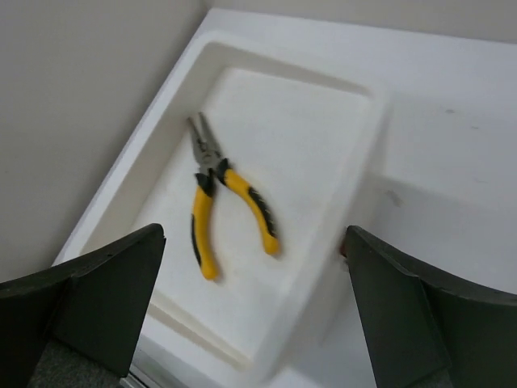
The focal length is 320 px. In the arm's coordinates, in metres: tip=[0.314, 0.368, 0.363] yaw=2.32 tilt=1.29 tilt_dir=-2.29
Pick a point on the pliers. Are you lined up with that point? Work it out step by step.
Pliers: at (202, 219)
Spot straight below the gripper: (301, 267)
Gap right in the image ≈ -0.081 m
Gap up in the image ≈ 0.042 m
Image right, in the arm's axes = (cos(yaw), sin(yaw)) = (cos(2.32), sin(2.32)) = (-0.681, 0.732)
Image up, in the arm's axes = (-sin(yaw), cos(yaw)) = (-0.732, -0.681)
Move = gap right × image right + gap up × image up = -0.081 × (-0.681, 0.732) + 0.042 × (-0.732, -0.681) = (0.024, -0.088) m
Goal = tip + move = (0.314, 0.368) + (0.024, -0.088) = (0.338, 0.280) m
Distance to move = √(0.024² + (-0.088)²) = 0.091 m
Lined up (within 0.02 m)? 0.091 ≥ 0.02, so no
